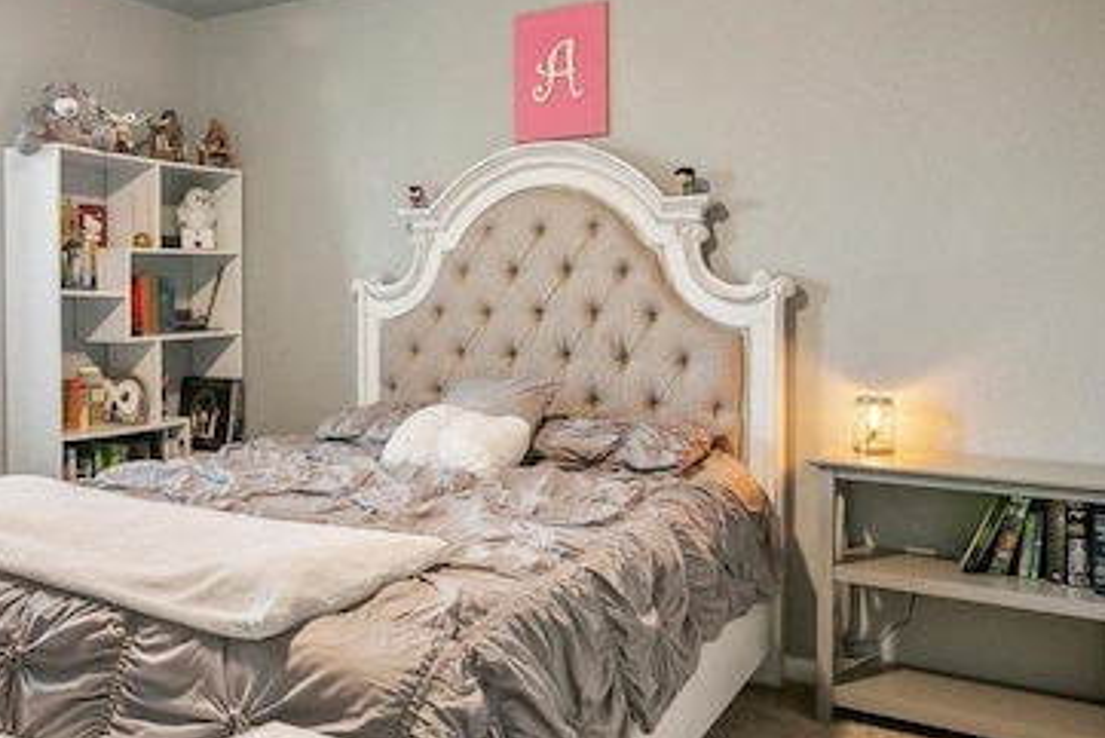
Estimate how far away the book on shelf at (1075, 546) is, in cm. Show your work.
Edge pixels: (1077, 503), (1077, 588)
Physical size ≈ 20.7 cm
Apparent size = 588 - 503 = 85 px
Focal length ≈ 990 px
Distance = focal length · physical size / apparent size = 990 · 20.7 / 85 = 241.1 cm
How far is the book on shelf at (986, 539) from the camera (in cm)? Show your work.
Edge pixels: (998, 496), (972, 573)
Physical size ≈ 21.2 cm
Apparent size = √((998 - 972)² + (573 - 496)²) = 81 px
Distance = focal length · physical size / apparent size = 990 · 21.2 / 81 = 259.1 cm
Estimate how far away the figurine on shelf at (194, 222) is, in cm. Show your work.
Edge pixels: (197, 186), (197, 250)
Physical size ≈ 25.2 cm
Apparent size = 250 - 186 = 64 px
Distance = focal length · physical size / apparent size = 990 · 25.2 / 64 = 389.8 cm
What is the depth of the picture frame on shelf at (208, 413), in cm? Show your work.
Edge pixels: (211, 376), (211, 450)
Physical size ≈ 29.3 cm
Apparent size = 450 - 376 = 74 px
Distance = focal length · physical size / apparent size = 990 · 29.3 / 74 = 392.0 cm
